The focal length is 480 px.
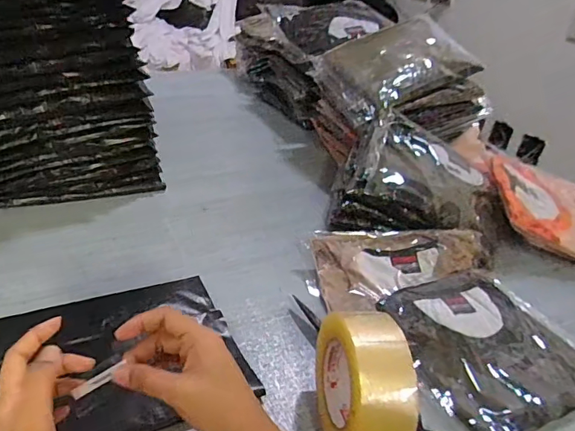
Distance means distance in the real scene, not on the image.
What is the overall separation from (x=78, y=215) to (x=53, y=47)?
0.247m

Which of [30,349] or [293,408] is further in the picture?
[293,408]

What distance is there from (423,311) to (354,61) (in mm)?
514

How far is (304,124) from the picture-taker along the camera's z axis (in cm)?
112.0

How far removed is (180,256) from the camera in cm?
68.0

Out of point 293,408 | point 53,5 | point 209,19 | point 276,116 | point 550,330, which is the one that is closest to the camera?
point 293,408

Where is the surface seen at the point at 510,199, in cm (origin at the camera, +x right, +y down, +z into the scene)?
(34.0, -2.6, 80.4)

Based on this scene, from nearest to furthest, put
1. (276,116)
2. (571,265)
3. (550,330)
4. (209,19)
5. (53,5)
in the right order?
(53,5), (550,330), (571,265), (276,116), (209,19)

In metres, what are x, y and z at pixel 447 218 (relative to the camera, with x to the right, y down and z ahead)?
(0.219, 0.004, 0.713)

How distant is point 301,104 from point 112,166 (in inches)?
20.13

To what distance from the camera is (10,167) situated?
66.3cm

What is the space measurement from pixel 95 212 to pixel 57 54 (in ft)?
0.788

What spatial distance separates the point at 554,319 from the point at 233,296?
0.422 m

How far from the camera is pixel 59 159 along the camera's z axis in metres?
0.695

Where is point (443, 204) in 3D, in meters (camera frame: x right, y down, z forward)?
(0.212, -0.016, 0.709)

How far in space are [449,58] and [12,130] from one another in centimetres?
76.0

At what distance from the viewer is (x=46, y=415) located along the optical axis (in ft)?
0.922

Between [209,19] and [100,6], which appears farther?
[209,19]

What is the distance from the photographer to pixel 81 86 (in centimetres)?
64.4

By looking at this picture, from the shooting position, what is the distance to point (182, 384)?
32.9 cm

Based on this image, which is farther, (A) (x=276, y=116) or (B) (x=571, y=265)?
(A) (x=276, y=116)

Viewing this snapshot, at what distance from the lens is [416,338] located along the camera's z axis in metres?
0.581

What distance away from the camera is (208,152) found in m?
0.949
